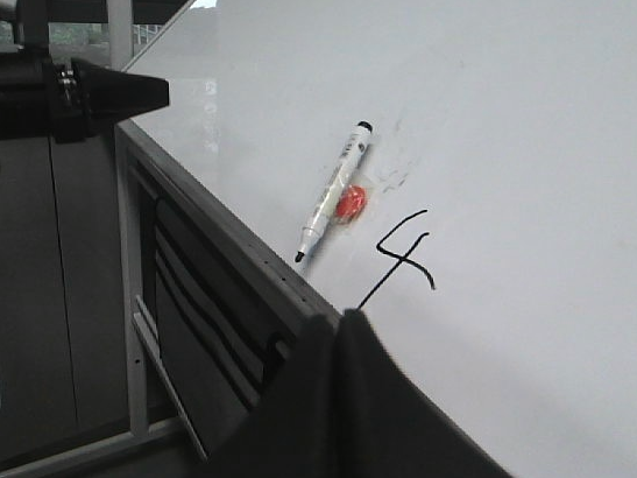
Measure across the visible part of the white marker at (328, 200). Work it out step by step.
Physical size ~ 12.7 cm
Opposite edges: (298, 261), (367, 124)
Size in pixels = sqrt((367 - 298)**2 + (261 - 124)**2) = 153 px
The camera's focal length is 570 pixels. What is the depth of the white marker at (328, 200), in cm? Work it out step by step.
Depth = focal length * physical size / size in pixels = 570 * 12.7 / 153 = 47.3 cm
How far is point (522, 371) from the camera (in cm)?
29.2
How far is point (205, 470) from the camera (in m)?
0.064
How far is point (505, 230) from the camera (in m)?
0.347
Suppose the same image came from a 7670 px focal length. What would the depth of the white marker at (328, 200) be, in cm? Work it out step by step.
Depth = focal length * physical size / size in pixels = 7670 * 12.7 / 153 = 636.7 cm
